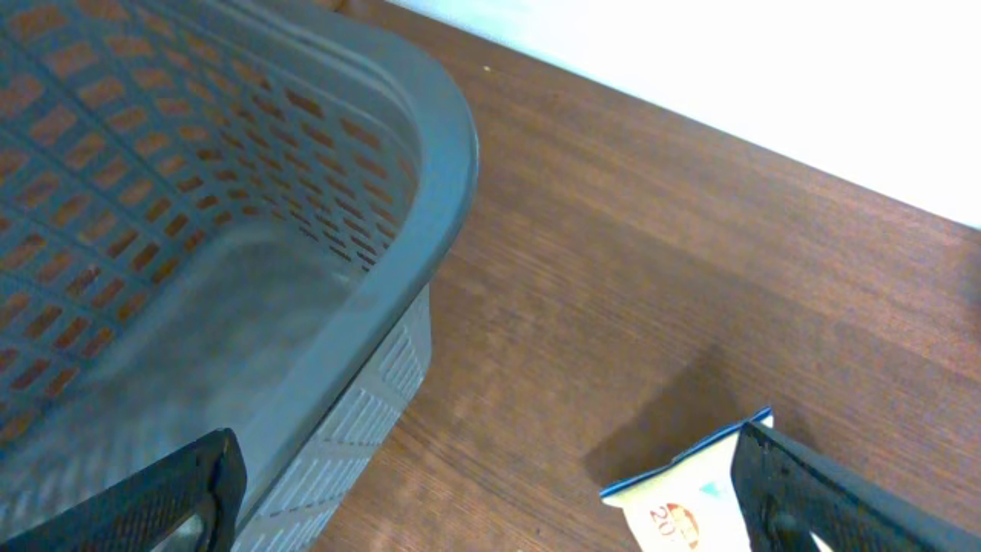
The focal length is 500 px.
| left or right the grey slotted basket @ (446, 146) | left |
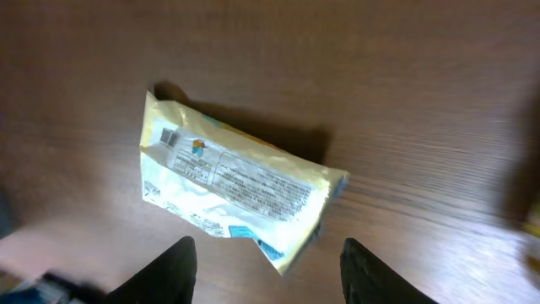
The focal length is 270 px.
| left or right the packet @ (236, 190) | left |
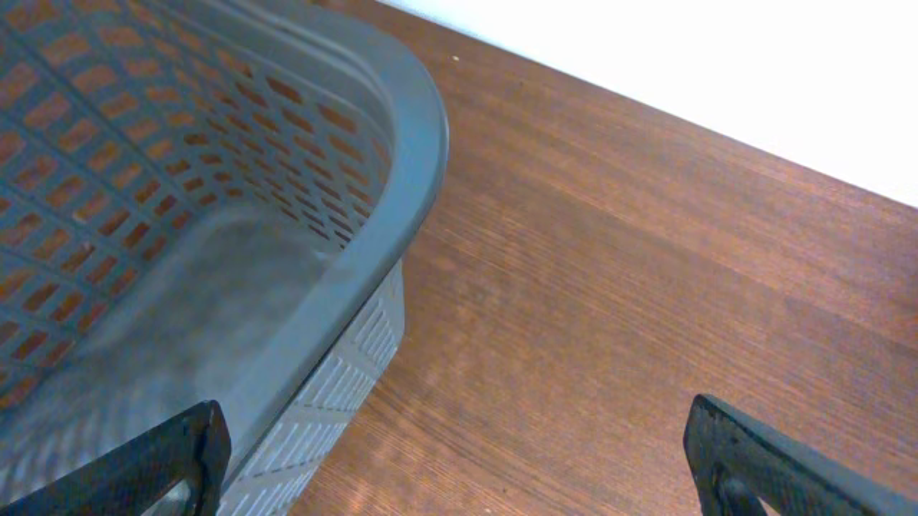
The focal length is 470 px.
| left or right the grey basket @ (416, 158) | left |
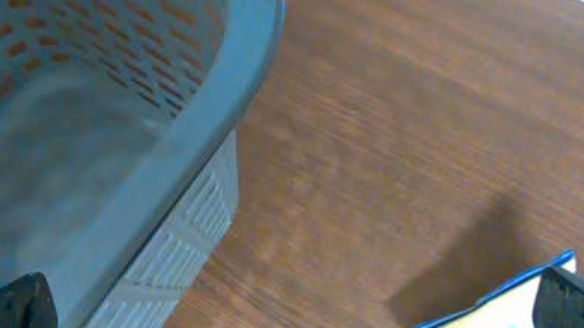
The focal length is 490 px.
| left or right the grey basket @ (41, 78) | left |
